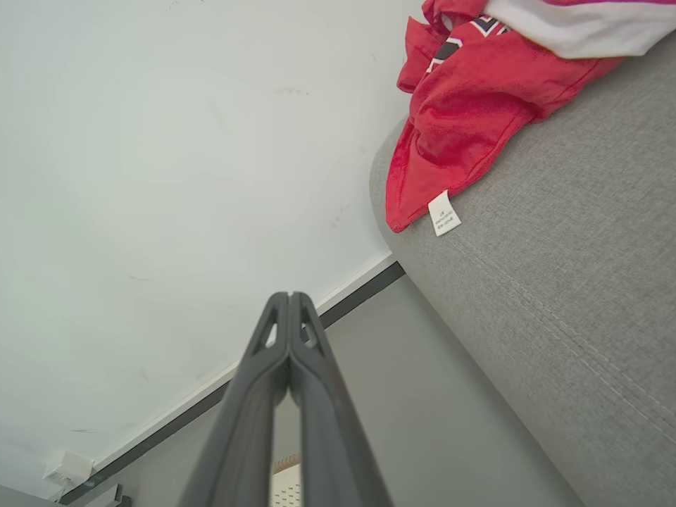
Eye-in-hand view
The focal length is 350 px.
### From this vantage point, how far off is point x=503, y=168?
It's 0.272 m away.

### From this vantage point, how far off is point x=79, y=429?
It's 0.749 m away.

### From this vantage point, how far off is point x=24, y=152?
It's 0.461 m away.

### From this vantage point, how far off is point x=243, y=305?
It's 0.699 m away.

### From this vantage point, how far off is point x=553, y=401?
It's 0.209 m away.

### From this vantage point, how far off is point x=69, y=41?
It's 0.422 m away.

